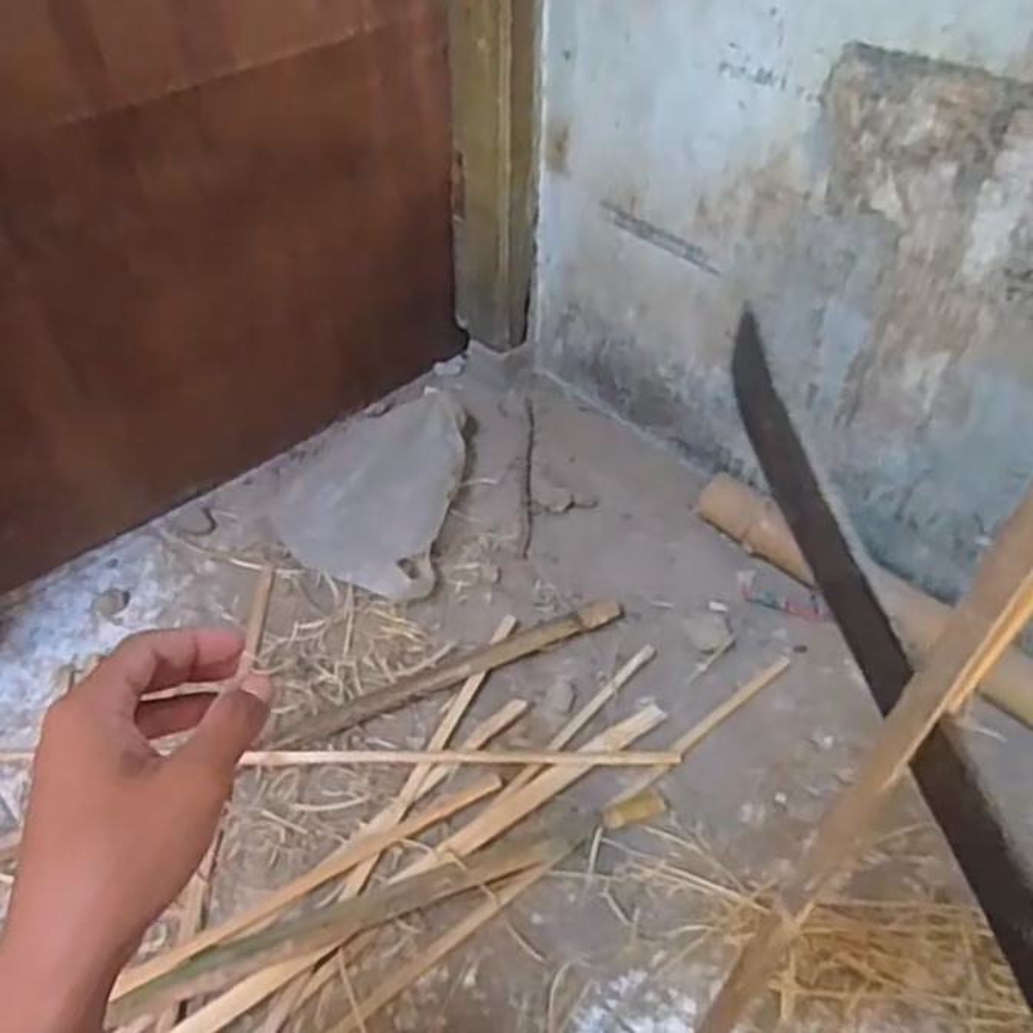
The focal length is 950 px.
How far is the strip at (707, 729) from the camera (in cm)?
100.4
